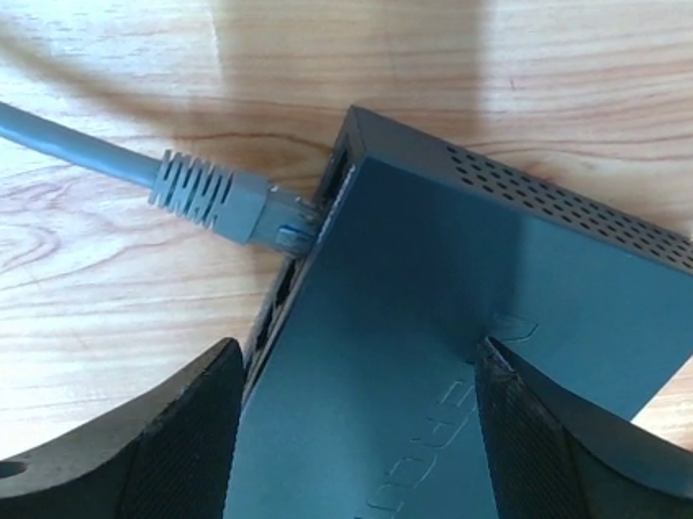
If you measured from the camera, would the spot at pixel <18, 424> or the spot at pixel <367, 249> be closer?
the spot at pixel <367, 249>
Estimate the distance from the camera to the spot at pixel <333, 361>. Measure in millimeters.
about 146 millimetres
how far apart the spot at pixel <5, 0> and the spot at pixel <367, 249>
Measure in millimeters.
about 84 millimetres
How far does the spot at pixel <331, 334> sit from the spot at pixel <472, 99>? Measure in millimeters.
about 61 millimetres
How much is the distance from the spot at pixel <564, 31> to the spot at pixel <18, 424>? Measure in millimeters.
about 178 millimetres
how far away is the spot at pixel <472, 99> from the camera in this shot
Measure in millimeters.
about 139 millimetres
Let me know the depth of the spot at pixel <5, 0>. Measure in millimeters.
about 121 millimetres
